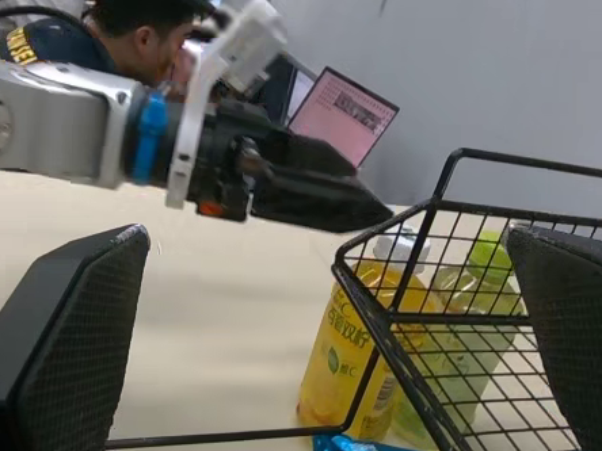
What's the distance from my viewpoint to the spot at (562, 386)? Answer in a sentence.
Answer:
The distance between the lens and the spot at (562, 386) is 0.087 m.
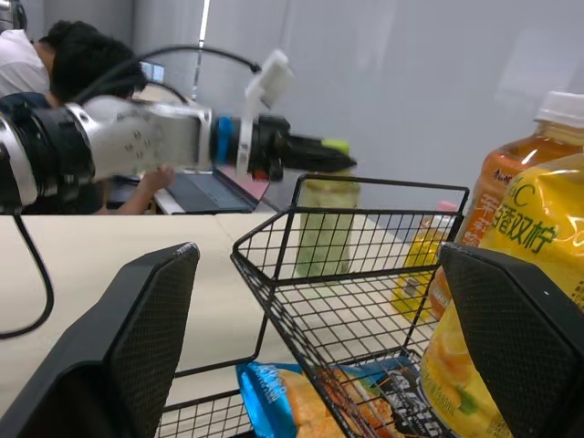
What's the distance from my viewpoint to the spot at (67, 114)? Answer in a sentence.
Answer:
The distance between the lens and the spot at (67, 114) is 0.276 m.
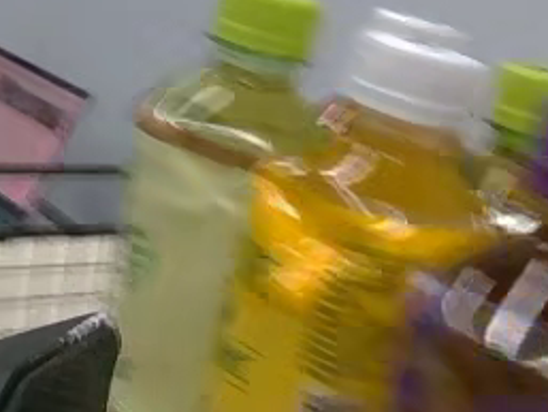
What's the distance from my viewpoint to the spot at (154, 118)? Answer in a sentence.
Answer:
The distance between the lens and the spot at (154, 118) is 0.259 m.
